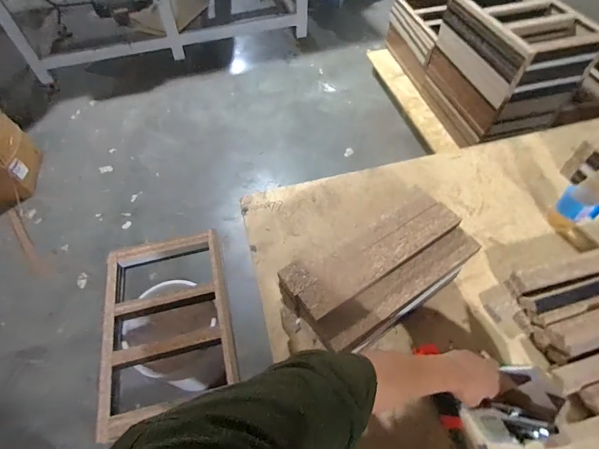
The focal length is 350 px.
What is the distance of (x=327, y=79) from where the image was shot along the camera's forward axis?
2.563 metres

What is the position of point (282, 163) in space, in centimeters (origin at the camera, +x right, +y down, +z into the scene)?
(-11.8, -40.4, 225.1)

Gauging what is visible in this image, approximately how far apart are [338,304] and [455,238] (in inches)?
9.75

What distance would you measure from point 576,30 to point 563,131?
2.995ft

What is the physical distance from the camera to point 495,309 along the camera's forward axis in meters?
0.679

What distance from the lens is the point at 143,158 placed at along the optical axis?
2.087m

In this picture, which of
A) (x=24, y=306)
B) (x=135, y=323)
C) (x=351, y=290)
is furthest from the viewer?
(x=24, y=306)

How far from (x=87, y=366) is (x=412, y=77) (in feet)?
7.637

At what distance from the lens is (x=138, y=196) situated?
6.325ft

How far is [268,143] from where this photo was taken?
91.53 inches

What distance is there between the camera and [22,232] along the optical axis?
1752 mm

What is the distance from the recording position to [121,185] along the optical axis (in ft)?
6.409

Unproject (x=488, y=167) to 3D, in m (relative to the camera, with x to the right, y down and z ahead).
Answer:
(0.485, -0.149, 0.913)

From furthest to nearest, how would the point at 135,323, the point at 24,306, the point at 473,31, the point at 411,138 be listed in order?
the point at 411,138, the point at 473,31, the point at 24,306, the point at 135,323

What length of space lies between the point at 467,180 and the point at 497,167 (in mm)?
106

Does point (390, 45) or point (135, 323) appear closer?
point (135, 323)

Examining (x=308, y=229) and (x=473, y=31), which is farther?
(x=473, y=31)

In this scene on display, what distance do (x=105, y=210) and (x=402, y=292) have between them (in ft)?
5.923

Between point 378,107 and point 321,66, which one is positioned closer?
point 378,107

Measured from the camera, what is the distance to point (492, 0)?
1842mm

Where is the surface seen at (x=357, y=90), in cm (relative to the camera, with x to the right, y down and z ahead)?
(40.3, -95.6, 243.4)

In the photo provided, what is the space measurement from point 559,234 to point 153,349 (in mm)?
1097

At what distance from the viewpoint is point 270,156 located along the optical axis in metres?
2.286
